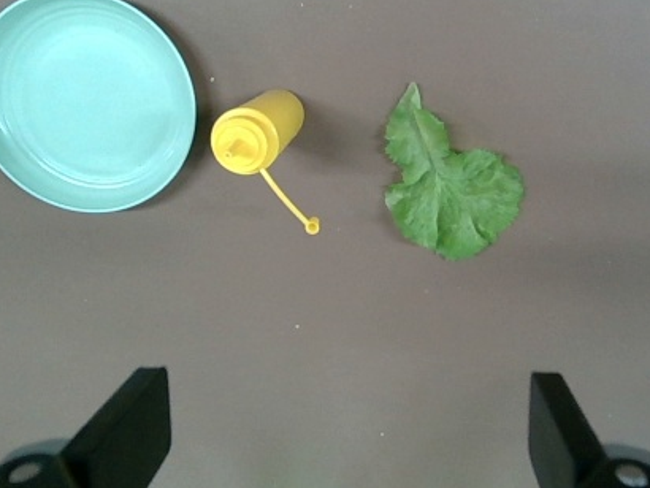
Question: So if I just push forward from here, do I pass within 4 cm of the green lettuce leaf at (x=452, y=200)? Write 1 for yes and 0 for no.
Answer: 0

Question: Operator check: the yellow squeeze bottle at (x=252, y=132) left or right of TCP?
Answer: The yellow squeeze bottle at (x=252, y=132)? left.

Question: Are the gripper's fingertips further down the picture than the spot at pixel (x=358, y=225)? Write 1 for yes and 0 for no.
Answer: 1.

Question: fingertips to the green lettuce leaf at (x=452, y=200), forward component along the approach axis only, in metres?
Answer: It's 0.408 m.

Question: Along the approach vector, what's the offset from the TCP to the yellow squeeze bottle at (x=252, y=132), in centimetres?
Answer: 25.7 cm from the fingertips.

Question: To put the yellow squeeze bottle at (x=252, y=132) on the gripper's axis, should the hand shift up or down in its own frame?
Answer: Move up.

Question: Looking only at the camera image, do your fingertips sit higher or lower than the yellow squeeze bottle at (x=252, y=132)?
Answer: In the camera image, the fingertips appear lower than the yellow squeeze bottle at (x=252, y=132).

